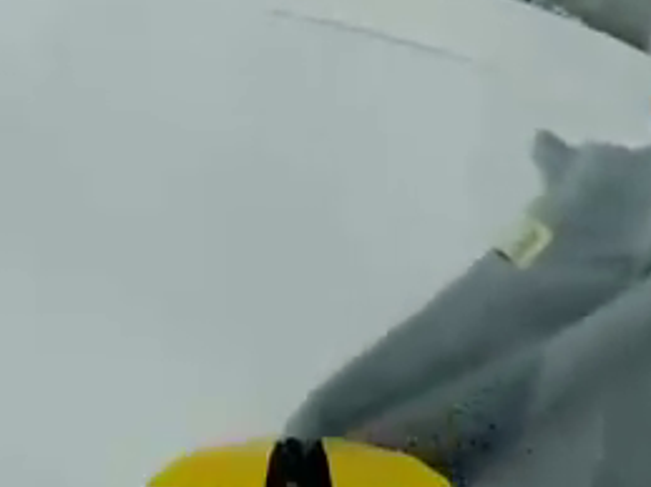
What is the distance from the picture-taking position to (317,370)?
6.34 inches

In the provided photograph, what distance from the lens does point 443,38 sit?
51.8cm

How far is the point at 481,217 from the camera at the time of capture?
0.257 m

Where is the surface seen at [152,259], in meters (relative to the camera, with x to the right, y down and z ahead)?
(-0.061, 0.006, 0.180)

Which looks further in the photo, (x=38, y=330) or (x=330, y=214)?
(x=330, y=214)

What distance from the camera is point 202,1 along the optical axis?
43.9 cm

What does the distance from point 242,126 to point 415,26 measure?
0.344 metres

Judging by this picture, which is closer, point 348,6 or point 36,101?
point 36,101

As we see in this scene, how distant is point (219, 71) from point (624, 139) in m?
0.364

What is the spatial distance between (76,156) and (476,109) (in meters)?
0.283

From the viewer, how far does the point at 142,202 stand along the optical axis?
0.203 m

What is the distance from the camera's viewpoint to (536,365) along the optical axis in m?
0.145

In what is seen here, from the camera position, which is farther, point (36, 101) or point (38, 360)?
point (36, 101)

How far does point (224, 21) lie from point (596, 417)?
38.8cm

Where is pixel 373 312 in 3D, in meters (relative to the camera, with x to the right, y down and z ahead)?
(0.017, 0.024, 0.187)

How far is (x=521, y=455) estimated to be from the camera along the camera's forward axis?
0.429ft

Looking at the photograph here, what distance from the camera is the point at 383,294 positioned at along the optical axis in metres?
0.196
